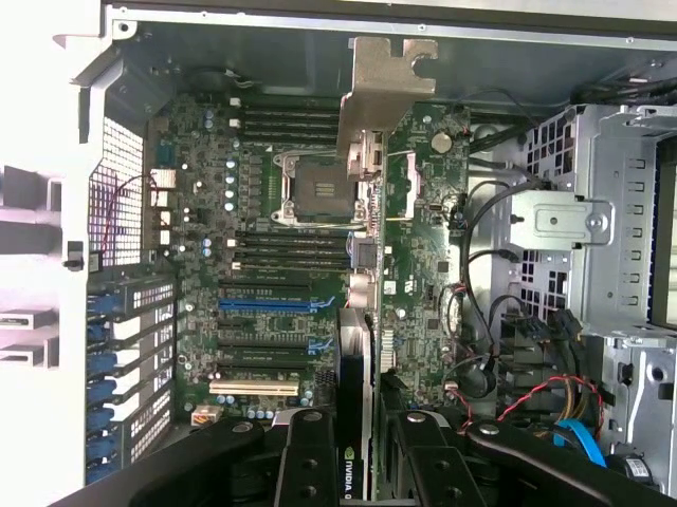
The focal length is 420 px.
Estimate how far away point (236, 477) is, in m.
0.092
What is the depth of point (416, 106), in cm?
41.2
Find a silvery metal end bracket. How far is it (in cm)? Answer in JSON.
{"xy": [548, 221], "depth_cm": 33.8}
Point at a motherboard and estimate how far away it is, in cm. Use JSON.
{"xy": [280, 242], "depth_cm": 41.1}
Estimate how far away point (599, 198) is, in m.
0.339
